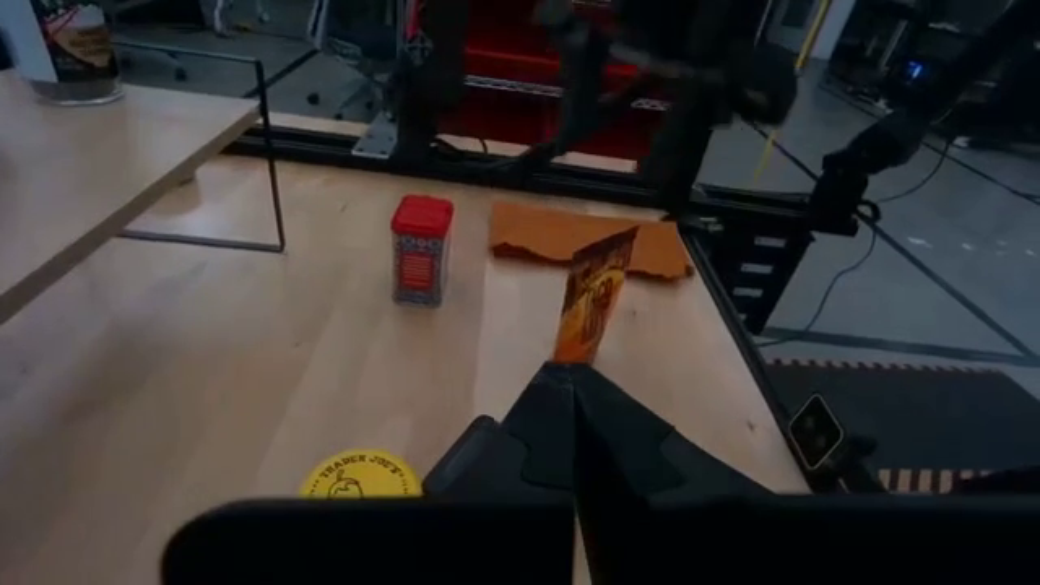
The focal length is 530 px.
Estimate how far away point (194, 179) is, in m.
0.616
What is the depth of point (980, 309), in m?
2.356
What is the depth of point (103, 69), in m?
0.374
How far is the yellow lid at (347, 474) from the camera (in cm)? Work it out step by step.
Actual size ≈ 4.2 cm
Opposite edges: (309, 474), (415, 474)
Size in the image = 415 - 309 = 106 px
Distance from the camera = focal length × actual size / size in the image = 530 × 4.2 / 106 = 21.0 cm
